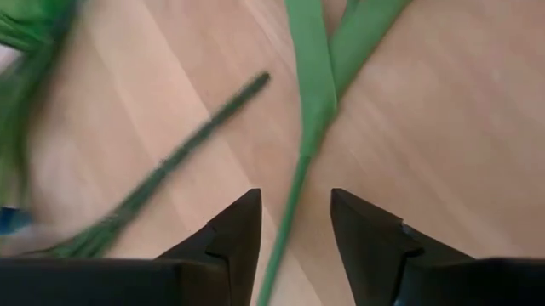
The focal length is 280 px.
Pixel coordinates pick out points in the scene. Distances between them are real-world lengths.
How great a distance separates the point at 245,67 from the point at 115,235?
0.407 ft

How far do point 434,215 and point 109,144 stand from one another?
7.11 inches

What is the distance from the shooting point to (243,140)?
0.137 meters

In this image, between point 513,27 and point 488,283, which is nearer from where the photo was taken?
point 488,283

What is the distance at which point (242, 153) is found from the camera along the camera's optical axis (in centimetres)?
13.7

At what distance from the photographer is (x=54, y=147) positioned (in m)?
0.191

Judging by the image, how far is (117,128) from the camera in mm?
170

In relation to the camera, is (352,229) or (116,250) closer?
(352,229)

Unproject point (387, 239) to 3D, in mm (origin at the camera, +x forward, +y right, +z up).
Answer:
(66, 27, -20)

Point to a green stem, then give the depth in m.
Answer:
[297,184], 0.126 m

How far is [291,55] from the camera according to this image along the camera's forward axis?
13.0cm

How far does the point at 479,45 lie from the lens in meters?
0.103

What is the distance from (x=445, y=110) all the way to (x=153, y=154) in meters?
0.146

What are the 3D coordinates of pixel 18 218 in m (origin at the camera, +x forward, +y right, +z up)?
(0.190, -0.179, -0.044)

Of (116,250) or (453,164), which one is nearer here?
(453,164)

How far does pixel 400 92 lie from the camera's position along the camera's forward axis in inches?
4.42

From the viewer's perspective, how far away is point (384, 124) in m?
0.114

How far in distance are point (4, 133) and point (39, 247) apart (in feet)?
0.267
